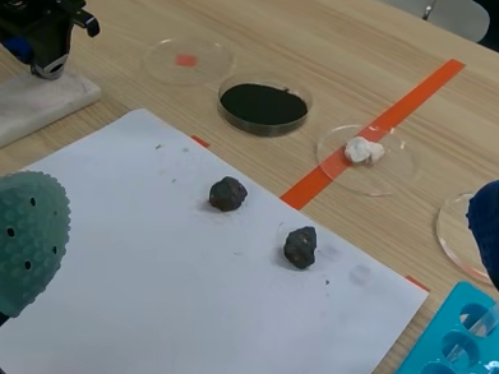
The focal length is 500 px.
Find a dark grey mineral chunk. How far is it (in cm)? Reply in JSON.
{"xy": [301, 241], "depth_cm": 35.1}
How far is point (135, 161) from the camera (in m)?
0.41
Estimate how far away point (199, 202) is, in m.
0.39
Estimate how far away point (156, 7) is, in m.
0.60
